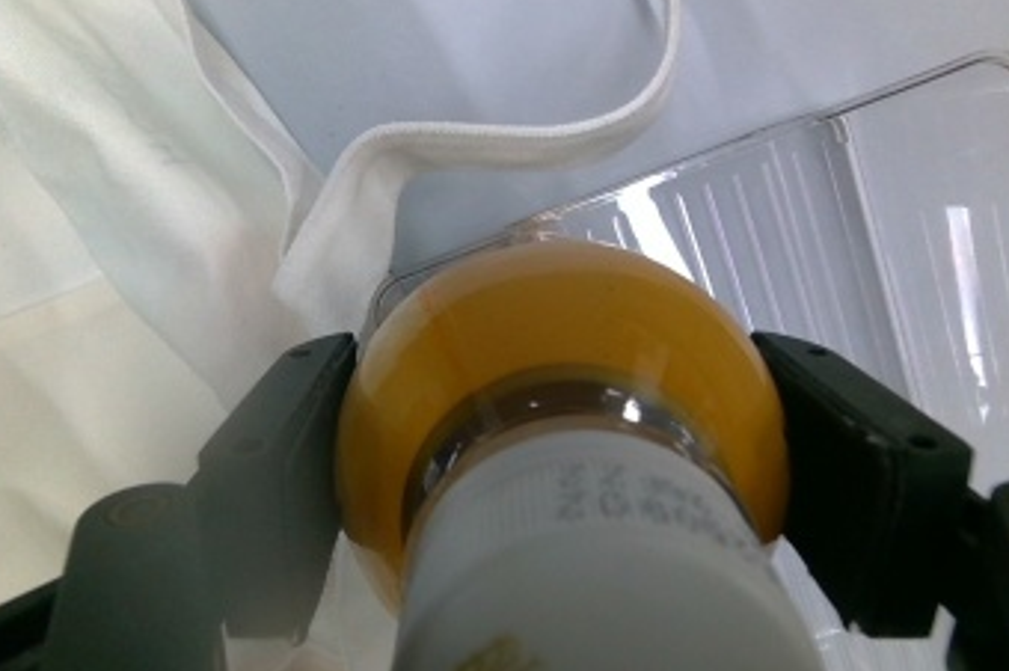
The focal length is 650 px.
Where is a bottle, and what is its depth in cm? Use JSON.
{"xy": [565, 473], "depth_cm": 6.1}
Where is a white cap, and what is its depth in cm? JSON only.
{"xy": [595, 586], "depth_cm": 5.1}
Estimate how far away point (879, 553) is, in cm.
7.3
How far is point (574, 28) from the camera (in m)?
0.212
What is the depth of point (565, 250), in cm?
8.5
